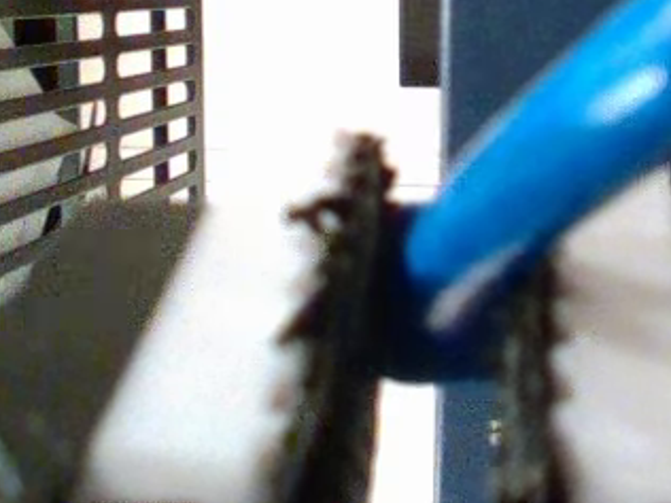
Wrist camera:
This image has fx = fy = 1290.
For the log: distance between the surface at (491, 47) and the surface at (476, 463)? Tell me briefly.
It comes to 4.6 cm.
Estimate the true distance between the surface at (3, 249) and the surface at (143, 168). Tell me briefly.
It's about 11.9 cm.
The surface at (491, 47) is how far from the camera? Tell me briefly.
Depth: 13.0 cm.
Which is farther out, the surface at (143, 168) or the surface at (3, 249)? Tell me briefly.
The farther one is the surface at (143, 168).
